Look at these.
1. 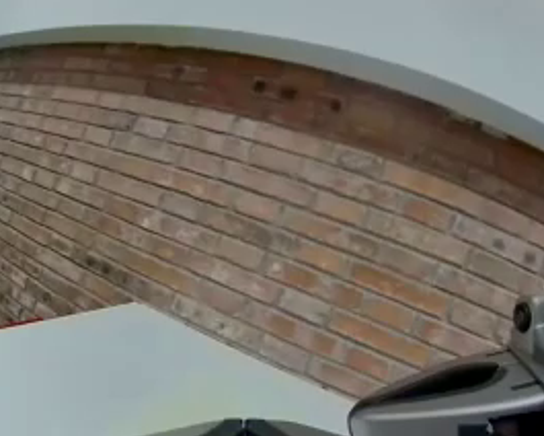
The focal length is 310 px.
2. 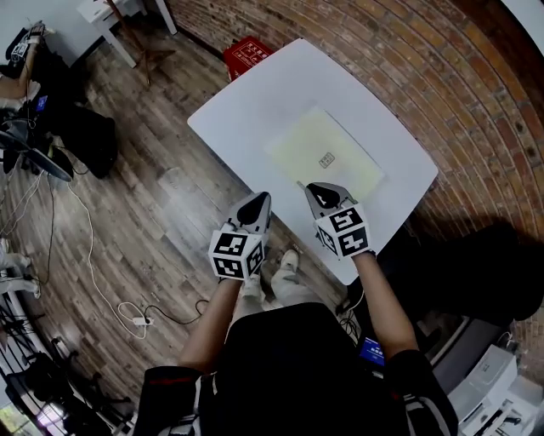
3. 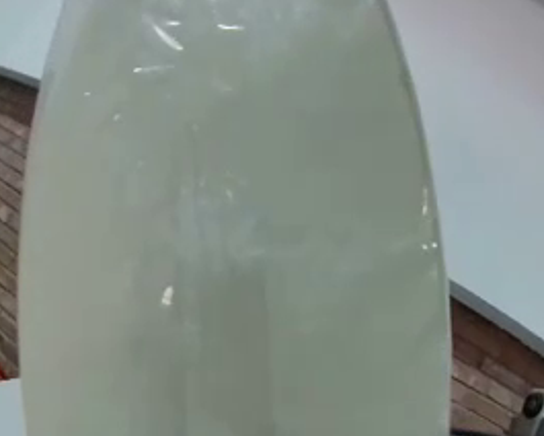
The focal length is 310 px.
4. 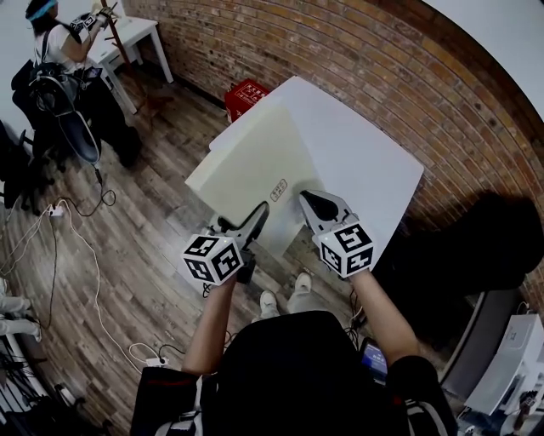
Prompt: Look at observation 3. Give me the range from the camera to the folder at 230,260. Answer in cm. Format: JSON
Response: {"estimate_cm": 6.0}

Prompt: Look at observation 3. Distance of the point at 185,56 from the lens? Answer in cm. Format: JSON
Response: {"estimate_cm": 7.1}

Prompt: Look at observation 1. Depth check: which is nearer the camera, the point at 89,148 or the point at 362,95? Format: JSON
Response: {"estimate": "point at 362,95"}

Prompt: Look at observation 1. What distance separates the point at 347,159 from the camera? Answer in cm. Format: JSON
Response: {"estimate_cm": 69.8}

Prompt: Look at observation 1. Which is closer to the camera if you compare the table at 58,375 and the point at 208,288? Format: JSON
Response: {"estimate": "table at 58,375"}

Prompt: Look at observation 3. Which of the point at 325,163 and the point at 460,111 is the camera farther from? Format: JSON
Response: {"estimate": "point at 460,111"}

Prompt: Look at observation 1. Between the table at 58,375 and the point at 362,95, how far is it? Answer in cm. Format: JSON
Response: {"estimate_cm": 80.4}

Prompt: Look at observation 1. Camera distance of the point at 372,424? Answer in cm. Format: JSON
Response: {"estimate_cm": 13.4}

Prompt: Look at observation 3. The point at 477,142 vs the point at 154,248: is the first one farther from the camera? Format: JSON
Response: {"estimate": true}

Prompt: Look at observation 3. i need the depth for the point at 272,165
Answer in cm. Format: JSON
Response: {"estimate_cm": 6.5}

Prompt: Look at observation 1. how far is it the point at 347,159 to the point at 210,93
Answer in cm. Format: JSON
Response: {"estimate_cm": 38.8}

